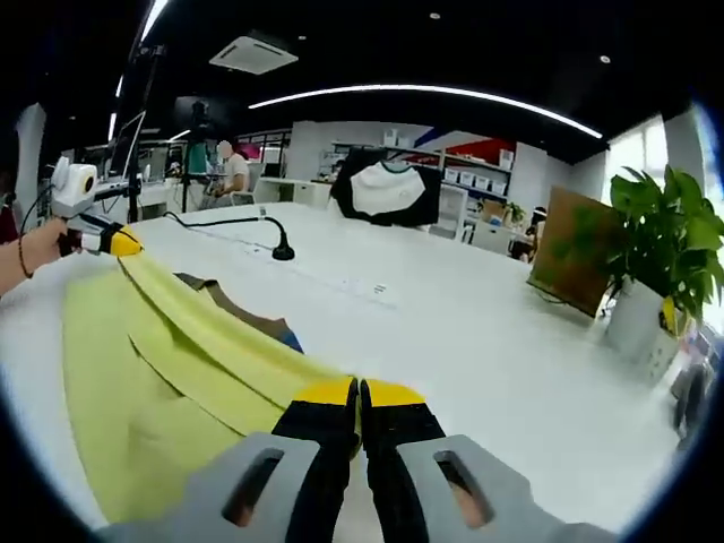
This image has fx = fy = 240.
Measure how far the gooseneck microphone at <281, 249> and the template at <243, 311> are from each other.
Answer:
About 173 mm.
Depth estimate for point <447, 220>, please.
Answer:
About 2040 mm.
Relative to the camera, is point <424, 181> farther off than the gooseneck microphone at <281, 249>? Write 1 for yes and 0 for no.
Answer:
1
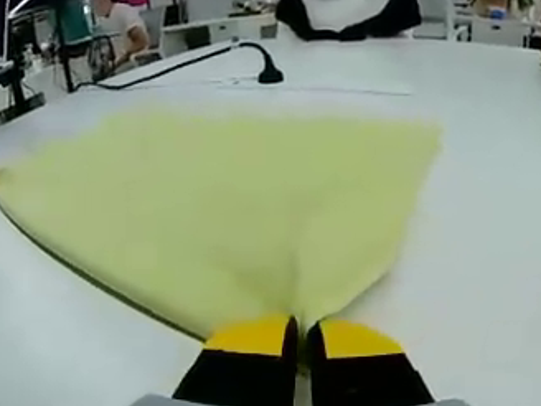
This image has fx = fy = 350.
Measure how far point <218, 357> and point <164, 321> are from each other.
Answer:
About 67 mm.
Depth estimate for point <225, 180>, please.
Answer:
About 232 mm.
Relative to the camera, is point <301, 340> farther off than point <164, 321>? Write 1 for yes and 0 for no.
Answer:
0
